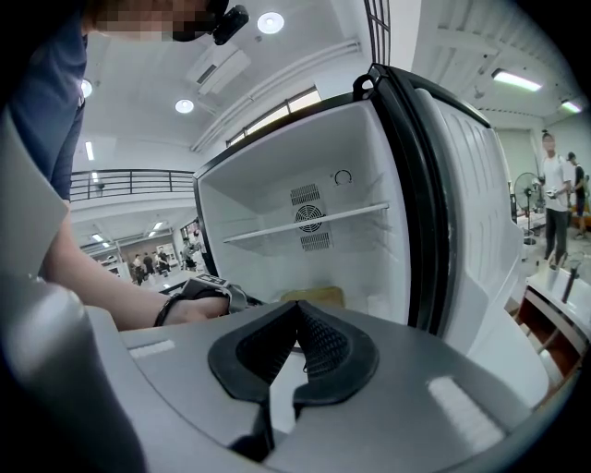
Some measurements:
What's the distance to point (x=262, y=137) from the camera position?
8.1 in
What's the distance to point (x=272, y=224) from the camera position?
18.2 in
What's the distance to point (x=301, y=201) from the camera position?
16.4 in
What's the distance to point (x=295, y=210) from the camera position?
16.8 in
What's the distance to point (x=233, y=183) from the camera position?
13.0 in
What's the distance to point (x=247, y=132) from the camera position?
141.6 in
